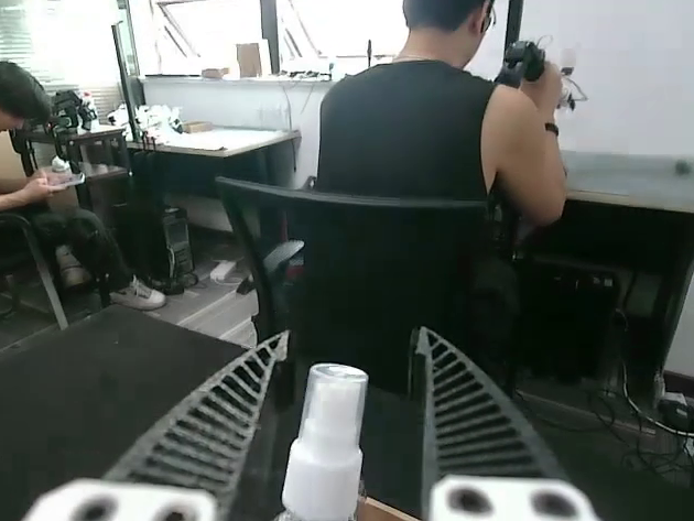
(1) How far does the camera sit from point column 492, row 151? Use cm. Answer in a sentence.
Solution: The camera sees point column 492, row 151 at a depth of 85 cm.
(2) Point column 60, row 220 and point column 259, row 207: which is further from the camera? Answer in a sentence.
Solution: Comparing how far point column 60, row 220 and point column 259, row 207 are from the camera, the farther is point column 60, row 220.
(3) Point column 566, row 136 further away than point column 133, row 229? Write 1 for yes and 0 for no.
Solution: 0
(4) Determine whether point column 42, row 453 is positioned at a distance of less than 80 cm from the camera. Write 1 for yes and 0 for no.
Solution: 1
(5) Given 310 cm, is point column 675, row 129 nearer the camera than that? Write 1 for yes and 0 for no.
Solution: 1
